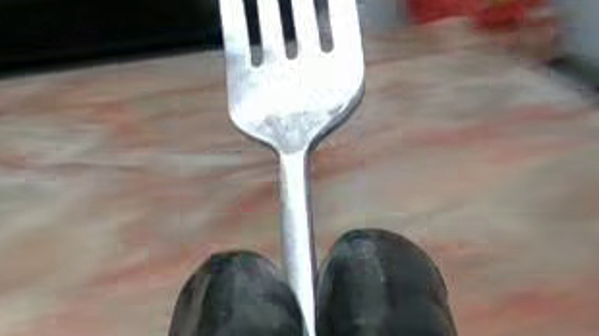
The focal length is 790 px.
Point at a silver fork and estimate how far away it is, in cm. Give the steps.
Position in the image: (286, 99)
Opposite edges: (232, 120), (353, 109)
Size in the image = sqrt((353 - 232)^2 + (120 - 109)^2) = 121 px
Real size: about 2.0 cm
Depth = focal length * real size / size in the image = 790 * 2.0 / 121 = 13.1 cm
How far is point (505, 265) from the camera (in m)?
0.38
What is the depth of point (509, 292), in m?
0.36
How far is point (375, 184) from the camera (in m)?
0.49
